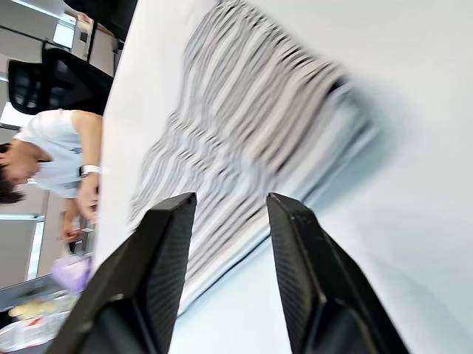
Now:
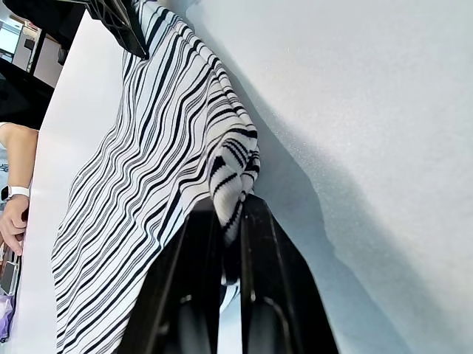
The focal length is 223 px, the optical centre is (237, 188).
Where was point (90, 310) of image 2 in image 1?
hidden
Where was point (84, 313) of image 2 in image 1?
hidden
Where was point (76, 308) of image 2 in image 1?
hidden
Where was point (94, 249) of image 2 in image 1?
hidden
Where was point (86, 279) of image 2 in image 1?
hidden
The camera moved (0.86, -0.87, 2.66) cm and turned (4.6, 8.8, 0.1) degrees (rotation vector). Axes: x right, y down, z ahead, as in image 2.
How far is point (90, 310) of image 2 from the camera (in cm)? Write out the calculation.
Match in image 1: hidden, so can't triangulate
Depth by eye ≈ 20.7 cm
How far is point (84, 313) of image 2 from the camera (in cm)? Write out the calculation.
Match in image 1: hidden, so can't triangulate
Depth by eye ≈ 21.5 cm
